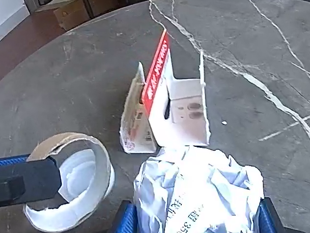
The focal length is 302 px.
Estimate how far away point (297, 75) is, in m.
0.232
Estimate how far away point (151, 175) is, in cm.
11.6
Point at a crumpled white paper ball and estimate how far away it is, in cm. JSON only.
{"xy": [198, 208], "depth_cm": 10.5}
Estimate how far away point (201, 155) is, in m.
0.122
